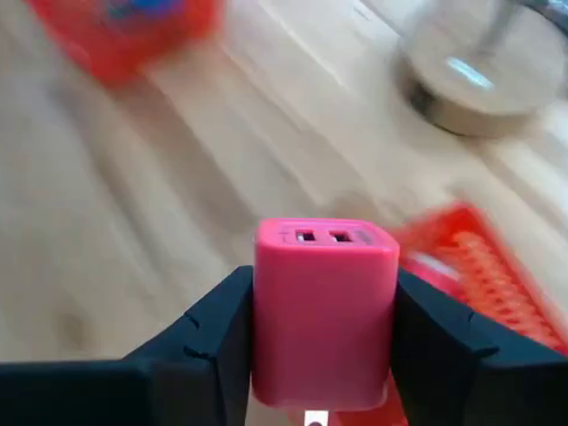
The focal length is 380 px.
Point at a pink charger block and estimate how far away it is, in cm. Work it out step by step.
Position in the image: (327, 266)
Opposite edges: (253, 310), (391, 317)
Apparent span = sqrt((391 - 253)**2 + (317 - 310)**2) = 138 px
Actual span ~ 3.1 cm
Distance = focal length * actual span / apparent span = 380 * 3.1 / 138 = 8.5 cm
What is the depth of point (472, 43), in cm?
33.1
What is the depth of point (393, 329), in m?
0.088
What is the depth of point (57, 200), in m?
0.308
